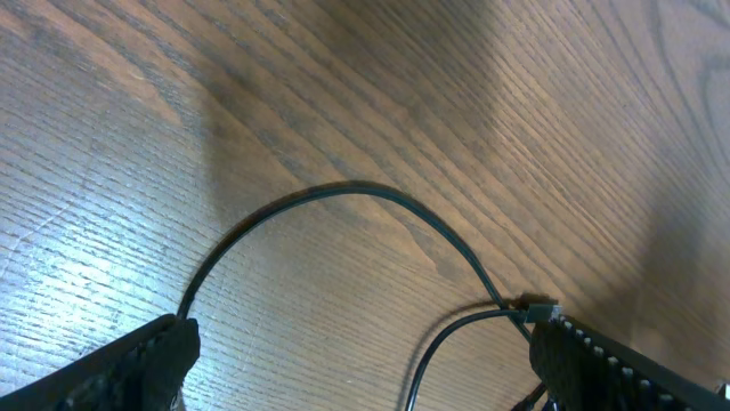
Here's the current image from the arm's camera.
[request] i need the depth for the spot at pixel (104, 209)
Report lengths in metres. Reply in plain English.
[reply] The depth is 0.16 m.
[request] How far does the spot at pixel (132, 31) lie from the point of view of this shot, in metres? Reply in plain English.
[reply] Approximately 0.15 m.
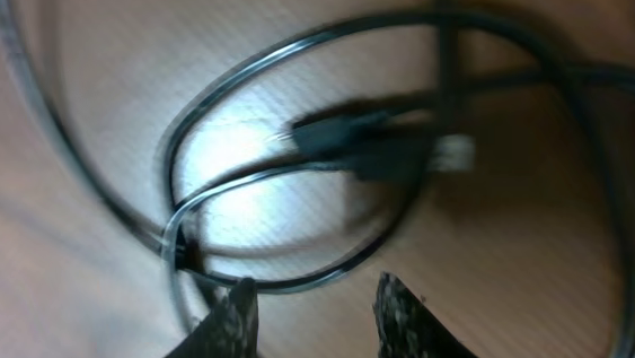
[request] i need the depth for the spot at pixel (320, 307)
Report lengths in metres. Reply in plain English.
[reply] The depth is 0.14 m.
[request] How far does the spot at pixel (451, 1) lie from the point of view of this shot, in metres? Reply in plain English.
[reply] Approximately 0.10 m.
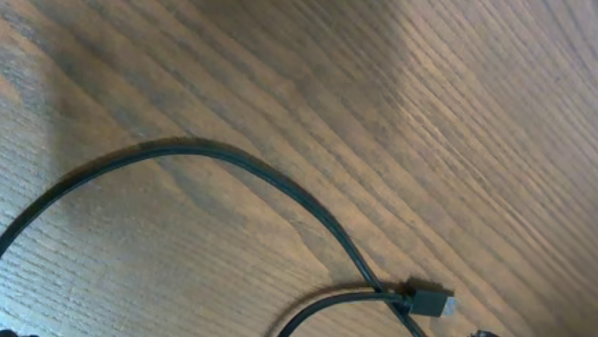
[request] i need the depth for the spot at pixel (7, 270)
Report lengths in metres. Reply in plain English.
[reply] The depth is 0.16 m.
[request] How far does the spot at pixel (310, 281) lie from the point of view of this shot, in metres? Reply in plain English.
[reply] Approximately 0.23 m.
